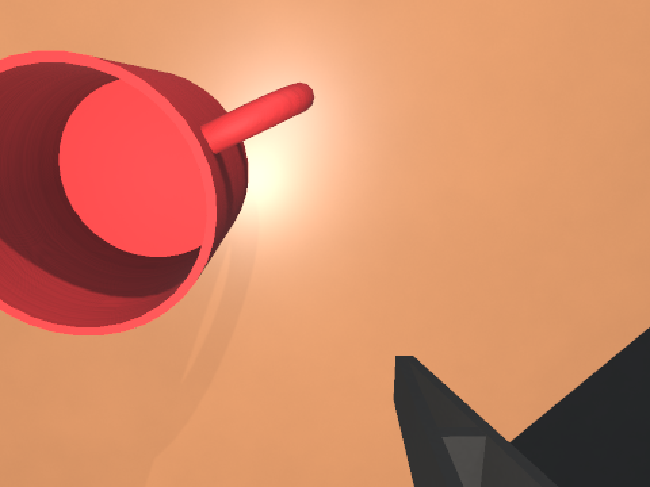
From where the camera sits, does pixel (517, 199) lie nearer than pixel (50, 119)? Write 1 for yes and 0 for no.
0
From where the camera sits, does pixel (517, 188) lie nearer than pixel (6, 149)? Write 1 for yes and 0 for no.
0
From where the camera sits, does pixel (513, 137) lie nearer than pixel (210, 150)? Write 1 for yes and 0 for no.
0
